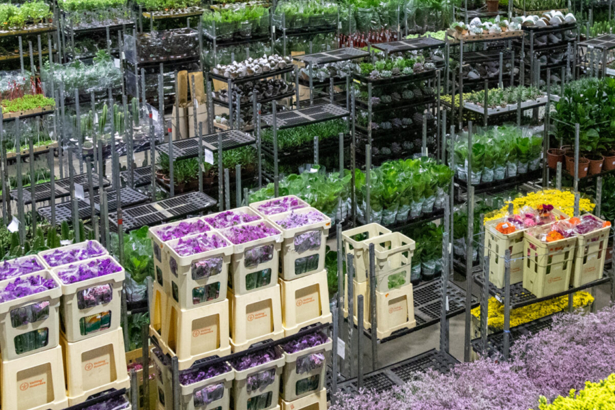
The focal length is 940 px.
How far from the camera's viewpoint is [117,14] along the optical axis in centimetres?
1187

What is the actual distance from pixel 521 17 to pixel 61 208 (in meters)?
5.29

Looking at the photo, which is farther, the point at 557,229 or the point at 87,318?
the point at 557,229

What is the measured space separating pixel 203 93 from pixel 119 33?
1.24 meters

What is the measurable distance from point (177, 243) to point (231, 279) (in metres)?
0.33

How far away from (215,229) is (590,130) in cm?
365

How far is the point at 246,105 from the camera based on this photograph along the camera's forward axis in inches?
389

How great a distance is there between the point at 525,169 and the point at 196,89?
4978 mm

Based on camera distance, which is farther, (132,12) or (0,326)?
(132,12)

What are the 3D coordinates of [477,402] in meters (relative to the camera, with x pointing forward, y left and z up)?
(4.10, -0.75, -0.87)

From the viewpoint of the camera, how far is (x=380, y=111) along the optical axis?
9.00 metres

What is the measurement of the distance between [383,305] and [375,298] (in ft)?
1.01

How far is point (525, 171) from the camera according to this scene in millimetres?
7507

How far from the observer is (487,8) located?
1334 centimetres

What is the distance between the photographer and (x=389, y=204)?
6892 mm

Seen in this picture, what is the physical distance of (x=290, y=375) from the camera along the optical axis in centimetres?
493

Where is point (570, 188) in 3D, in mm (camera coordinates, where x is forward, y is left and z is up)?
(7589, -2167, 132)

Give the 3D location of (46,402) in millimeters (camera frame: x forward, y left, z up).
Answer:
(4329, 1157, -881)

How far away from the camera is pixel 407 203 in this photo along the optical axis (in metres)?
6.99

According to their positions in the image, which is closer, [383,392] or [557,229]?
[383,392]

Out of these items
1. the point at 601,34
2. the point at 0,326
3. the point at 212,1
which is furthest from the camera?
the point at 212,1

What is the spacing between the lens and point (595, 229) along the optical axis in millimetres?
5701

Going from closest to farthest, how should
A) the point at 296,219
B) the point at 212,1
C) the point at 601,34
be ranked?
1. the point at 296,219
2. the point at 601,34
3. the point at 212,1
